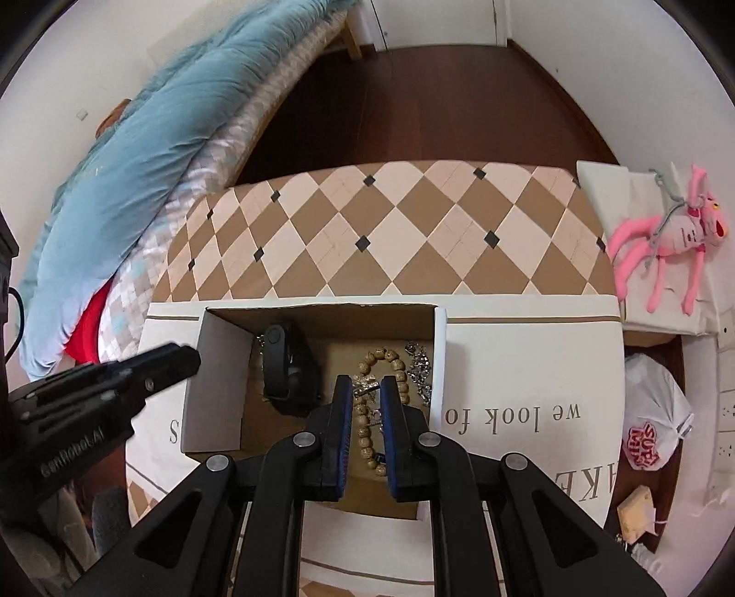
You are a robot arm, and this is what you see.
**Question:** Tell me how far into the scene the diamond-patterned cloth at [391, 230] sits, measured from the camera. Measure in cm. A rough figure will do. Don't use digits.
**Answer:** twenty-six centimetres

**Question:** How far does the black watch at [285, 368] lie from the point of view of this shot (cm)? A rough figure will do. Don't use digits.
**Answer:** nineteen centimetres

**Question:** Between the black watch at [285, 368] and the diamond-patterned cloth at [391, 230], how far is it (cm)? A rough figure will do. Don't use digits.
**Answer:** sixteen centimetres

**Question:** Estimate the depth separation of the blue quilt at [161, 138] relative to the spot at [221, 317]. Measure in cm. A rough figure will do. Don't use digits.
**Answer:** ten centimetres

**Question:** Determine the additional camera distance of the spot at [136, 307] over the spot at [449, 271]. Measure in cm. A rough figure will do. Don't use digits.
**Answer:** ten centimetres

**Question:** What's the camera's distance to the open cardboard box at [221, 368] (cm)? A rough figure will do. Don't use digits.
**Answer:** twenty-one centimetres

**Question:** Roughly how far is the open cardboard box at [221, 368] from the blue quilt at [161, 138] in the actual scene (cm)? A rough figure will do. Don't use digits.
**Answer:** forty-one centimetres

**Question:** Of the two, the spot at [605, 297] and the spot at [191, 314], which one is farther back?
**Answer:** the spot at [191, 314]

